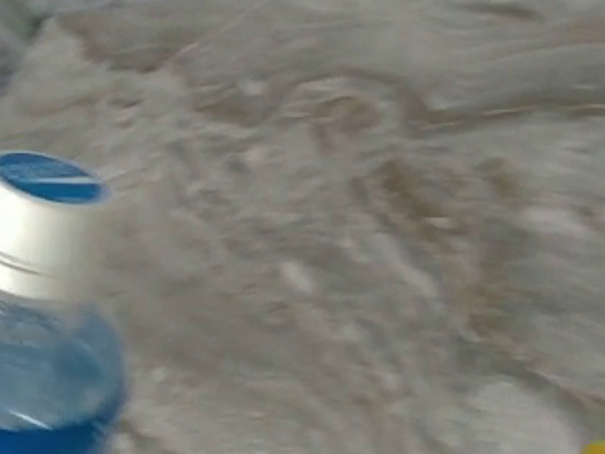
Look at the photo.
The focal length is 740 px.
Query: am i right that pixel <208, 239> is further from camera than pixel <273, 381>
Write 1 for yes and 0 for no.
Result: 1
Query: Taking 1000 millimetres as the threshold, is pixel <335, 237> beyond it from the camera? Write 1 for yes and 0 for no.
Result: 0
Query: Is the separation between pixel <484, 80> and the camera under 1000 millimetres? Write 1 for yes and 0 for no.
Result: 1
